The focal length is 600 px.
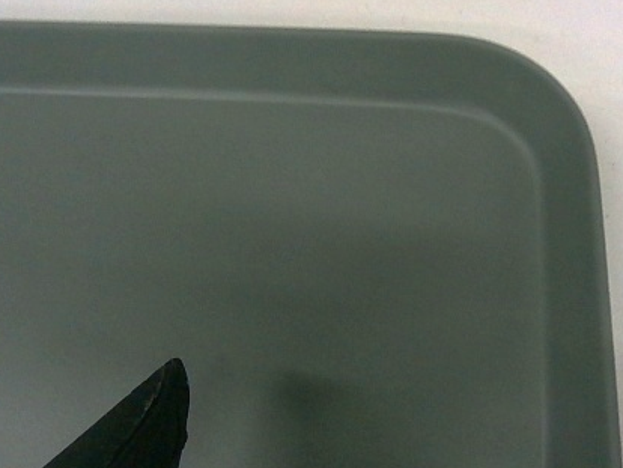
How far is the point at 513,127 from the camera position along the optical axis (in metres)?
0.143

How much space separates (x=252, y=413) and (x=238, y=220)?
0.145 ft

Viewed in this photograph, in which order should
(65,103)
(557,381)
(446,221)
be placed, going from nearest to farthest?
(557,381), (446,221), (65,103)

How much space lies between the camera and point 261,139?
15.1 centimetres

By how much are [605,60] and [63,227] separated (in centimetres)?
14.4

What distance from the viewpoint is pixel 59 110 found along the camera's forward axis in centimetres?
16.6

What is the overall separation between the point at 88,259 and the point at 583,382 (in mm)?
108

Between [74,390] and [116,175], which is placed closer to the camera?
[74,390]

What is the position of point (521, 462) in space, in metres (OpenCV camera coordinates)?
(0.038, 0.042, 0.105)

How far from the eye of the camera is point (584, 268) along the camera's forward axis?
0.112 metres

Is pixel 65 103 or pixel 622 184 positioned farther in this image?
pixel 65 103

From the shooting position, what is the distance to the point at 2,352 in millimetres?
134

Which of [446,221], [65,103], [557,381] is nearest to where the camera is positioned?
[557,381]

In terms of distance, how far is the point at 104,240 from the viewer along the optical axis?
0.144m

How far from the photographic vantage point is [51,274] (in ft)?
0.465

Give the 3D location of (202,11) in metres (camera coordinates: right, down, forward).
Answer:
(-0.032, -0.067, 0.184)

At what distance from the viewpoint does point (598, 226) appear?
11.3 cm

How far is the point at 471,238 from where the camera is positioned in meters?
0.129

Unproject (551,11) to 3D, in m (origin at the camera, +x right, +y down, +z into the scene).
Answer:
(0.069, -0.064, 0.166)

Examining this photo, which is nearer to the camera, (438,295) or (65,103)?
(438,295)

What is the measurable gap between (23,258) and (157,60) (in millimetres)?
61

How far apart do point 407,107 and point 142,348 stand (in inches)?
3.29
